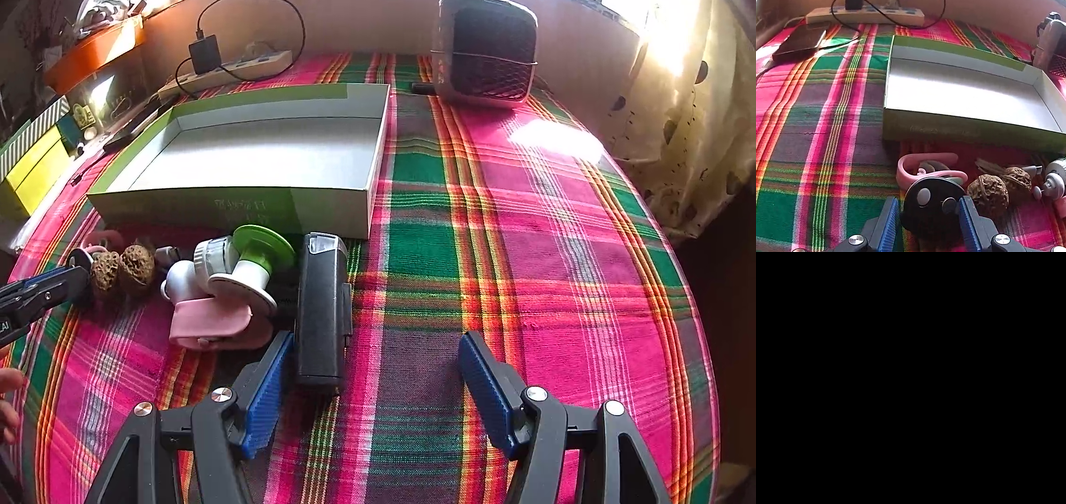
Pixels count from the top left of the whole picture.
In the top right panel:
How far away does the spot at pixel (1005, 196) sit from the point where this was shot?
11.2 cm
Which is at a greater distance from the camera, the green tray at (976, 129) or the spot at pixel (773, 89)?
the spot at pixel (773, 89)
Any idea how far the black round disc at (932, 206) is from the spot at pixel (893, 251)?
3.9 cm
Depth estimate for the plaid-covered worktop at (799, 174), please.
13.1 cm
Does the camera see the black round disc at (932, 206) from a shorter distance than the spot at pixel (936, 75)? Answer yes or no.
yes
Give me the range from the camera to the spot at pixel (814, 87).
20.3 cm
